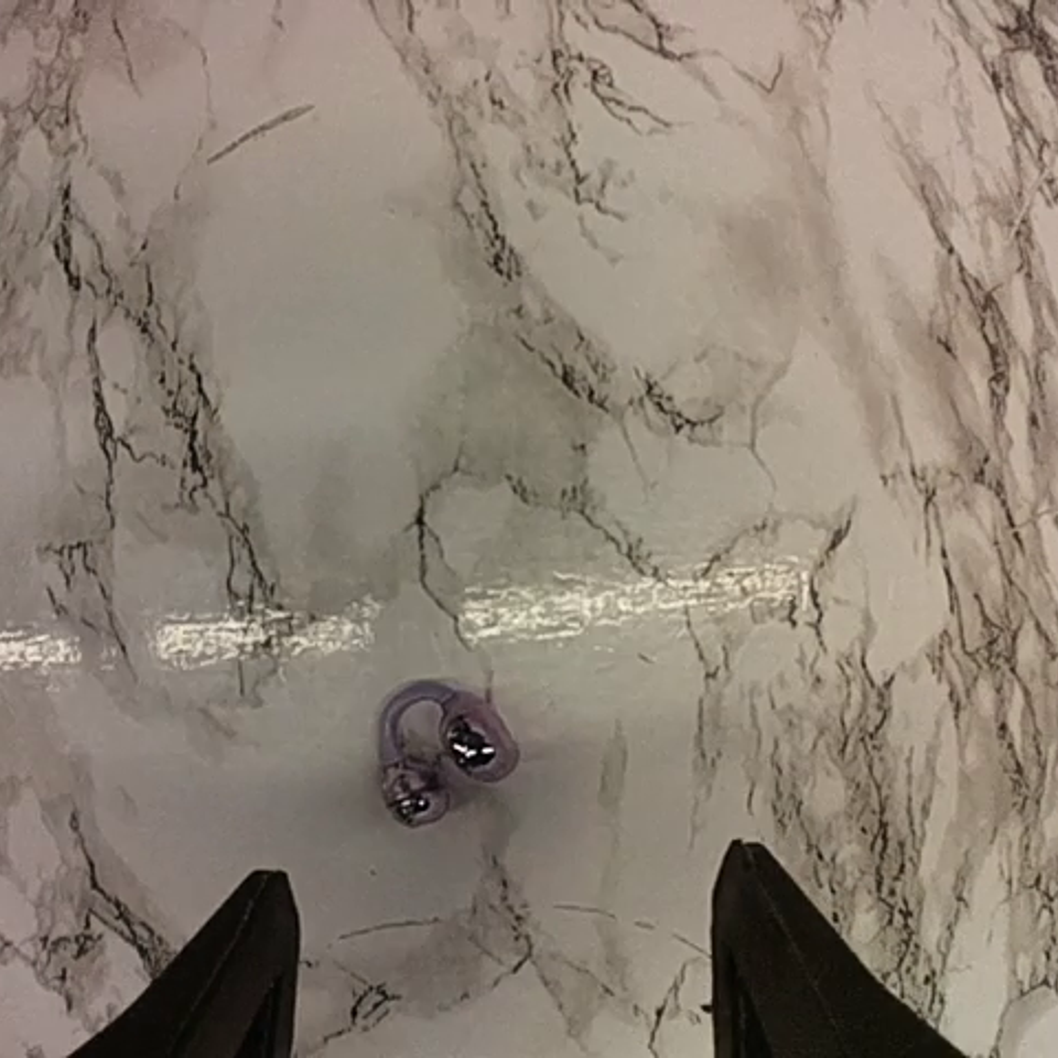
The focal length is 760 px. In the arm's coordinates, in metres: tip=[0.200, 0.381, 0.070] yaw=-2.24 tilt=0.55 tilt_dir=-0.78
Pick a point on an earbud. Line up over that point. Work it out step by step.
Earbud: pixel (441, 750)
Going straight down, the gripper lands at: (459, 795)
Offset right in the image: about -0.004 m
Offset up in the image: about 0.010 m
Image right, in the arm's axes = (cos(yaw), sin(yaw)) = (cos(-2.24), sin(-2.24)) = (-0.620, -0.784)
Image up, in the arm's axes = (-sin(yaw), cos(yaw)) = (0.784, -0.620)
Move = offset right * image right + offset up * image up = -0.004 * (-0.620, -0.784) + 0.010 * (0.784, -0.620) = (0.010, -0.003) m
Target = tip + move = (0.200, 0.381) + (0.010, -0.003) = (0.210, 0.378) m
Length of the move = sqrt(0.010^2 + (-0.003)^2) = 0.010 m
Already lined up (within 0.02 m)? 0.010 < 0.02, so yes
